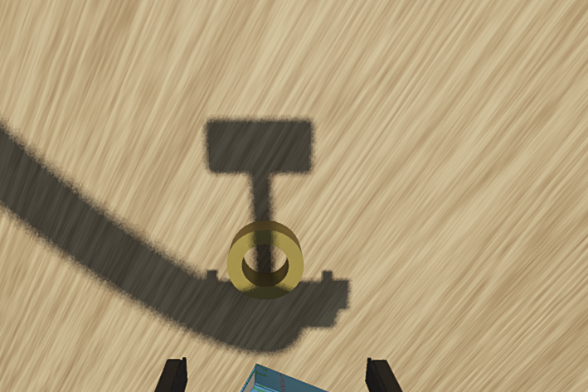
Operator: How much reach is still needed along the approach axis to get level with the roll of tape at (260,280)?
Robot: 9.5 cm
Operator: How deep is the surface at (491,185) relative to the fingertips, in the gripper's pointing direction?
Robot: 10.3 cm
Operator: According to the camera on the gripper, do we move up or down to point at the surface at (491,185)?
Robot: up
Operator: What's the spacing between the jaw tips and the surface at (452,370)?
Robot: 20.9 cm
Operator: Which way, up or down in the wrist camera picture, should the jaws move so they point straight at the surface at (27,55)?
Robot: up
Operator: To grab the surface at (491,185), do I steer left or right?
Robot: right
